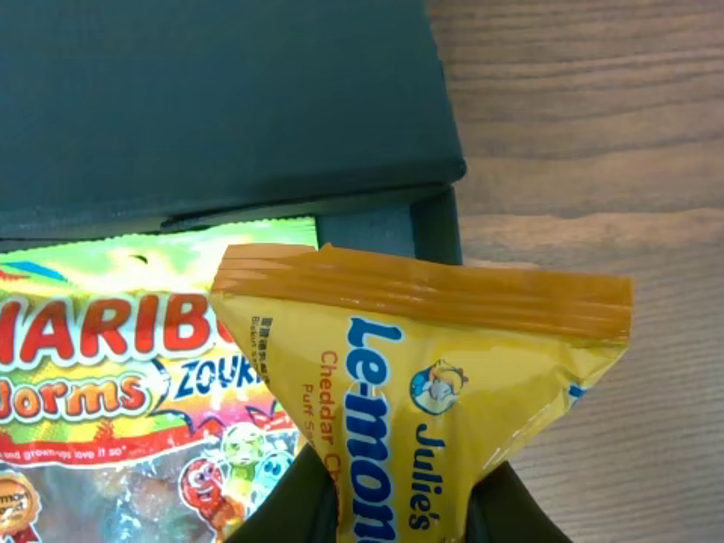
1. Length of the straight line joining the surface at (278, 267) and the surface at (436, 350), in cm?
I'd say 2.7 cm.
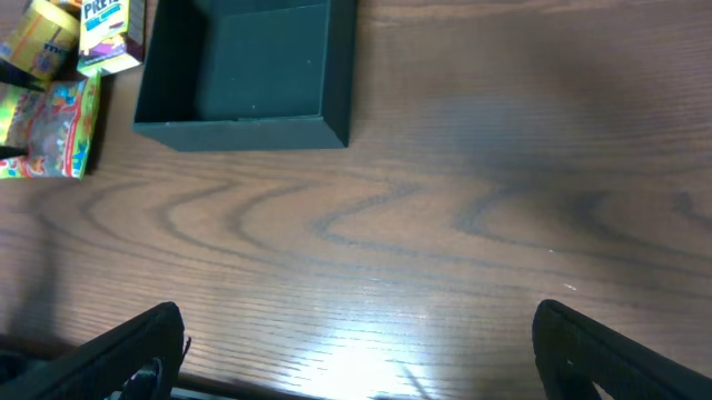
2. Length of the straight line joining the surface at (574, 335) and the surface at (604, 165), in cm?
I'd say 29.9 cm.
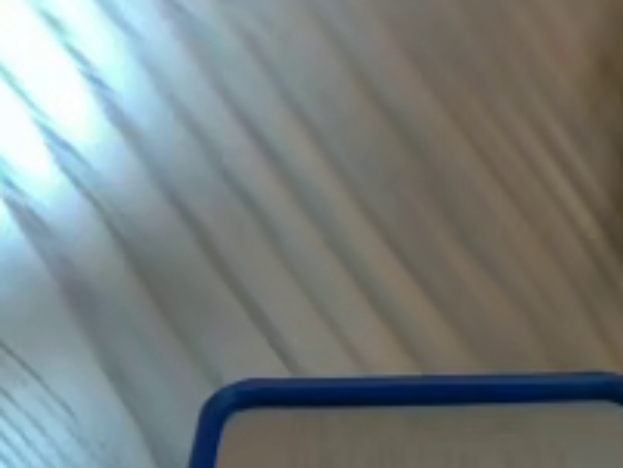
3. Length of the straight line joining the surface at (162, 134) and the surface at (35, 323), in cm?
I'd say 4.7 cm.
